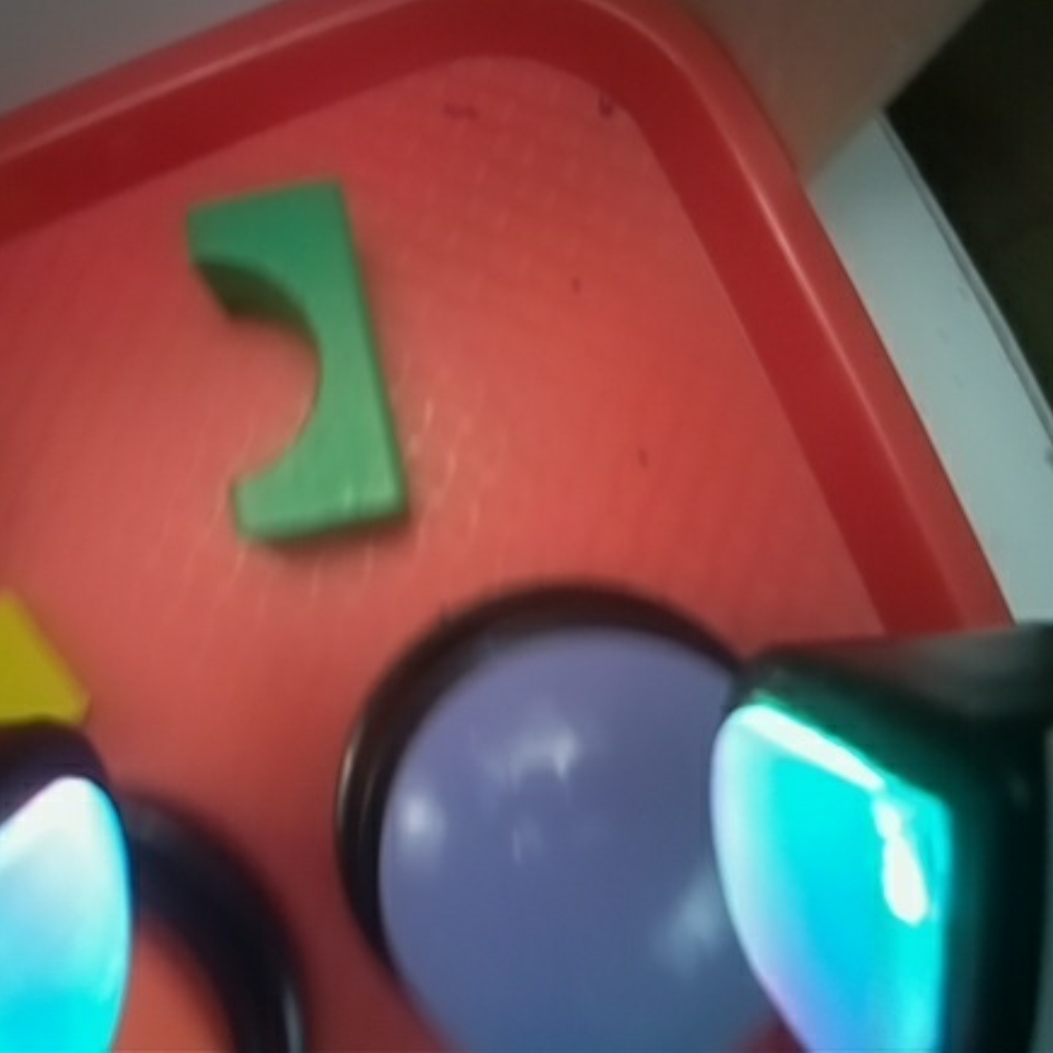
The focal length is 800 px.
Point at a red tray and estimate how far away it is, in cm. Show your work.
Pixel: (648, 394)
Endpoints: (66, 653), (771, 136)
Span in pixels = sqrt((771 - 66)^2 + (653 - 136)^2) = 874 px
True span: about 17.7 cm
Depth = focal length * true span / span in pixels = 800 * 17.7 / 874 = 16.2 cm
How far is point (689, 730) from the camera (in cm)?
12.3
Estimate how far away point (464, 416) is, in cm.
16.5
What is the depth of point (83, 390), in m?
0.166
